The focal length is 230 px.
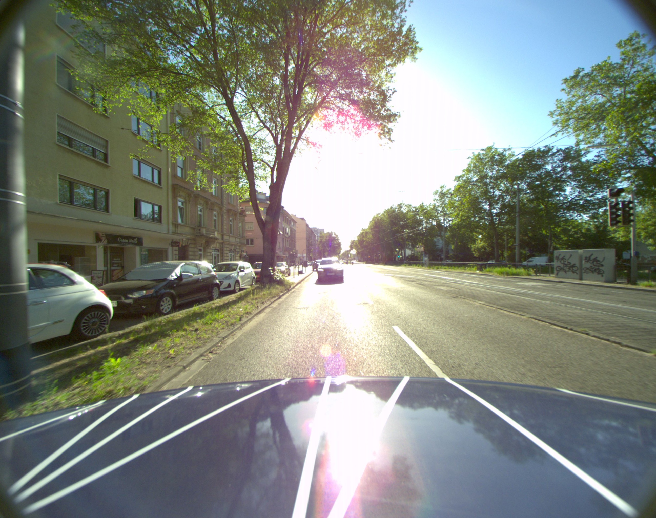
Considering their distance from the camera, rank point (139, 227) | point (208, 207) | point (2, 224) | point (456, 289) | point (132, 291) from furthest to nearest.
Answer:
point (208, 207), point (139, 227), point (456, 289), point (132, 291), point (2, 224)

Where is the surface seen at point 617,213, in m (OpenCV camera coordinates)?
(13.06, -2.17, 10.42)

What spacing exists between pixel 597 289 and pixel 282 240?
164 feet

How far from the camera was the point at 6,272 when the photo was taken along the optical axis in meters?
2.25

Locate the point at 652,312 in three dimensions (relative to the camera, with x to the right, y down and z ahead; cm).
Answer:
(826, 130, 589)

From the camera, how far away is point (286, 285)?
461 inches

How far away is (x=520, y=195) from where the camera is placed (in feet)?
87.9

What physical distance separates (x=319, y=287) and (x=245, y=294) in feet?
15.5

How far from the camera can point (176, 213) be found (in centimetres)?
1837

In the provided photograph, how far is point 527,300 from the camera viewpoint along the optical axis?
7.79 metres

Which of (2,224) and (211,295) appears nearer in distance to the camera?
(2,224)

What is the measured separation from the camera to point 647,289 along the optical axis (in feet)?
29.5

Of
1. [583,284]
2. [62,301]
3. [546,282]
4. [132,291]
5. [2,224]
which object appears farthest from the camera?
[546,282]

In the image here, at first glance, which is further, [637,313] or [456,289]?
[456,289]

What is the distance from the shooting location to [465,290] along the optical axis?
9938mm

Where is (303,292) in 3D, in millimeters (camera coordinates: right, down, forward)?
(-1352, 1585, 12022)

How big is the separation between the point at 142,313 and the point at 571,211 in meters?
34.6

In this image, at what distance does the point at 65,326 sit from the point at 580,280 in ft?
66.2

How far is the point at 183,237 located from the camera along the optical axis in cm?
1726

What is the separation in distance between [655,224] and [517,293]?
129 ft

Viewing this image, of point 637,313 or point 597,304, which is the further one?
point 597,304

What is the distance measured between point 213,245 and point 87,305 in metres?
21.0

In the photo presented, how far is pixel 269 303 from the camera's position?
8.40 meters
